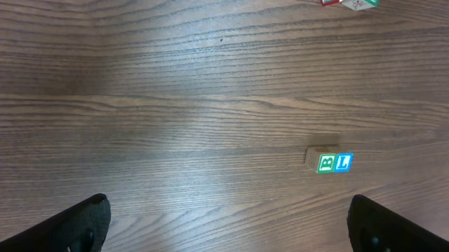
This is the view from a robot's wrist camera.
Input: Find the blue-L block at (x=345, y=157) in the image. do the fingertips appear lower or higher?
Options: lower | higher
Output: lower
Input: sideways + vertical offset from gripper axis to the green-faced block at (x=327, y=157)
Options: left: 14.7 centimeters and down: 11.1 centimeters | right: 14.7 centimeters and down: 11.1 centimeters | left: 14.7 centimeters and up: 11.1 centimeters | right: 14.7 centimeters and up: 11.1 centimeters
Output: right: 14.7 centimeters and down: 11.1 centimeters
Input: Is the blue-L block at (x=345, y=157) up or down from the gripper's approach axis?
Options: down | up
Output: down
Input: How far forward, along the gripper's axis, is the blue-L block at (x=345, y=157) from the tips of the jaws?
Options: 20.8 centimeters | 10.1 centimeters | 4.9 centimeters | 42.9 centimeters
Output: 20.8 centimeters
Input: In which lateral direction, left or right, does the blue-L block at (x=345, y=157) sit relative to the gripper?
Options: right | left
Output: right
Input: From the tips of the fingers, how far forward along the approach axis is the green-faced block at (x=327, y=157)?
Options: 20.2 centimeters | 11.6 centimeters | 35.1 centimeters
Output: 20.2 centimeters
